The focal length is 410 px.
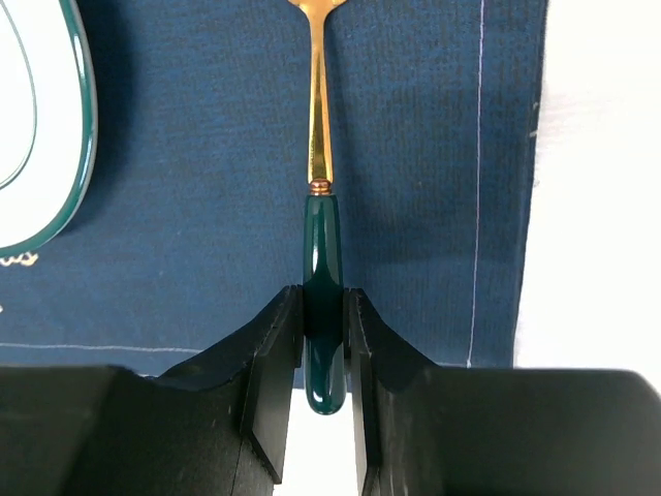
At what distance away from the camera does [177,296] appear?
19.2 centimetres

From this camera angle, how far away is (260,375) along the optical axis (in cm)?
8.1

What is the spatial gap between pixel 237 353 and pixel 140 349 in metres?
0.158

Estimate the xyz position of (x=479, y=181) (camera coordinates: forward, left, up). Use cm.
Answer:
(14.0, -4.9, 2.2)

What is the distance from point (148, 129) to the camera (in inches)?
6.04

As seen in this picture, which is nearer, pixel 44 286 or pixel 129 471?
pixel 129 471

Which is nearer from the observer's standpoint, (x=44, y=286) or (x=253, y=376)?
(x=253, y=376)

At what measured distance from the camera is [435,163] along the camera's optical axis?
5.52 inches

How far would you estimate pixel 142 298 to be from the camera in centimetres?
19.7

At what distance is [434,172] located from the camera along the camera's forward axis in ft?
0.465

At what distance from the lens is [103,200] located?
6.81 inches

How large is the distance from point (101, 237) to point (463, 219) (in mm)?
157

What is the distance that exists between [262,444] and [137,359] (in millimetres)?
166

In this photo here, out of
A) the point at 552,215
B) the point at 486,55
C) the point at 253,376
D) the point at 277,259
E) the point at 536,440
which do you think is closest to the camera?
the point at 536,440

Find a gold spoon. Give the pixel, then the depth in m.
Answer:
(318, 124), 0.126 m

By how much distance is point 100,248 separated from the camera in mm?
186

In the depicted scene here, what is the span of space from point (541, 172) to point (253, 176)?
0.103 metres

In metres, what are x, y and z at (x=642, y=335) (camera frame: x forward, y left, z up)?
(0.160, -0.121, -0.036)
